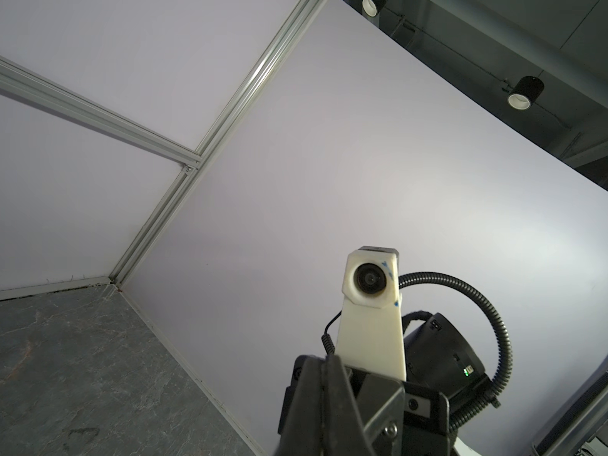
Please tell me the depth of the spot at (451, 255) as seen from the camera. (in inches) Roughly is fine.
23 in
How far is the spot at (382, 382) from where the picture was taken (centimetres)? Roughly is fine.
14 cm
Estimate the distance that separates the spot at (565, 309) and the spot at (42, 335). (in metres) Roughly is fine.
1.07 m
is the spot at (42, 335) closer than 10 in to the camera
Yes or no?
no
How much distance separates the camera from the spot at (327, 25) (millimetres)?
676 mm
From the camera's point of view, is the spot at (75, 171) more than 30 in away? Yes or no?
no
